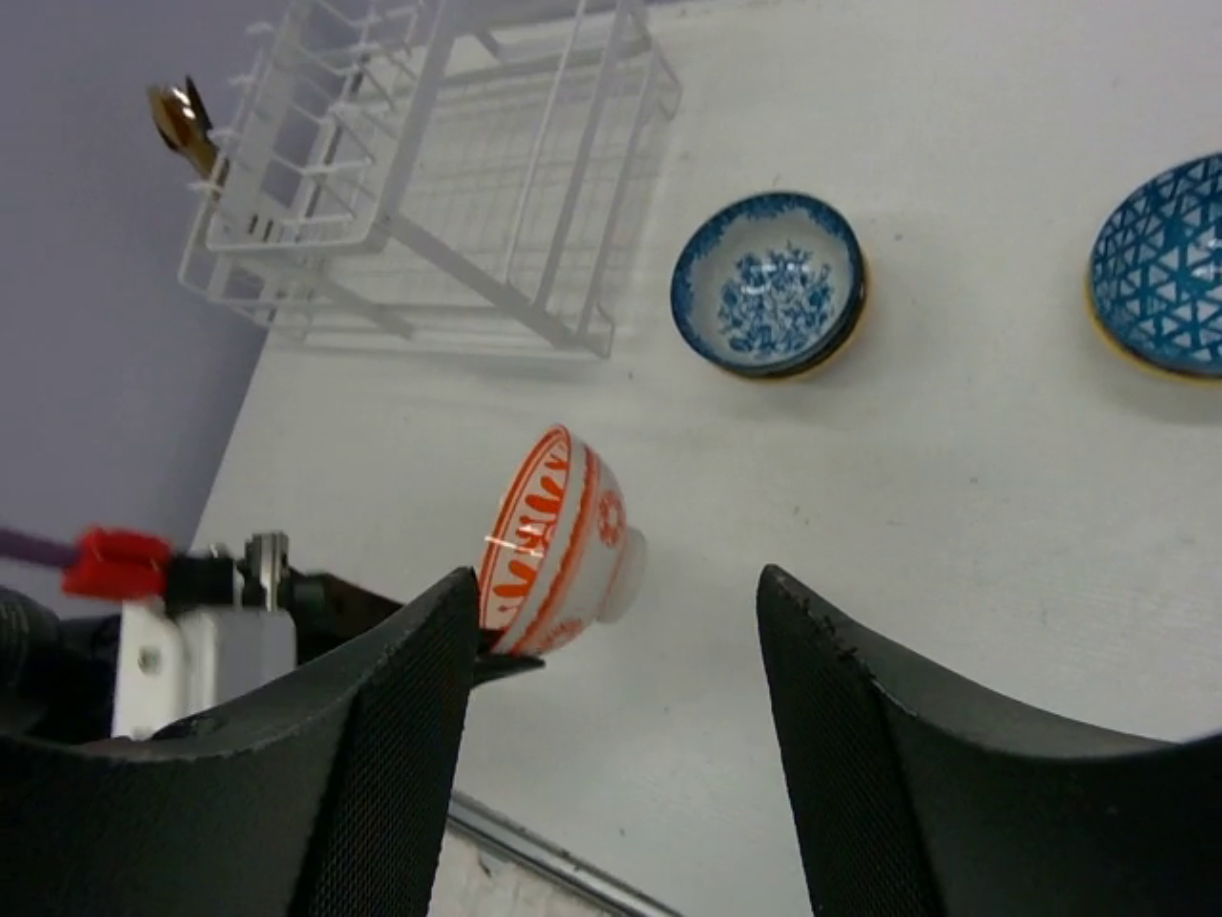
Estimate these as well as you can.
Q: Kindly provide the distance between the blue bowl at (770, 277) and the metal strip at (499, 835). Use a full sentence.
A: Measured in 3D, the distance from the blue bowl at (770, 277) to the metal strip at (499, 835) is 17.2 inches.
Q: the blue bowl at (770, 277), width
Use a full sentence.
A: The blue bowl at (770, 277) has a width of 4.7 inches.
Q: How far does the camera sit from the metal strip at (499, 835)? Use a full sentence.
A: From where the picture was taken, the metal strip at (499, 835) is about 21.2 inches away.
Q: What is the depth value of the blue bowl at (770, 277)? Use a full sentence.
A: From the viewpoint of this photo, the blue bowl at (770, 277) is 19.9 inches away.
